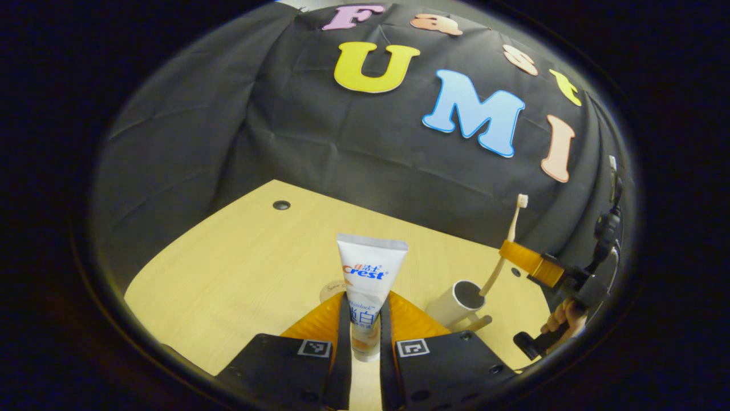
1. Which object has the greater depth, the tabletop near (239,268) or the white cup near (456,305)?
the tabletop
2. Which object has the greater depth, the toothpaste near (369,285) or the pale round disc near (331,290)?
the pale round disc
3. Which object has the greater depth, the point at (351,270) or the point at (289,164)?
the point at (289,164)
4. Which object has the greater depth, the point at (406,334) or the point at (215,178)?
the point at (215,178)
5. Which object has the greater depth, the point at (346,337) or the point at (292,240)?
the point at (292,240)
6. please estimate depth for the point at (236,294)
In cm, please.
approximately 25.5 cm
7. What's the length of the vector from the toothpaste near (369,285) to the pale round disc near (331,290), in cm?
approximately 29.7 cm
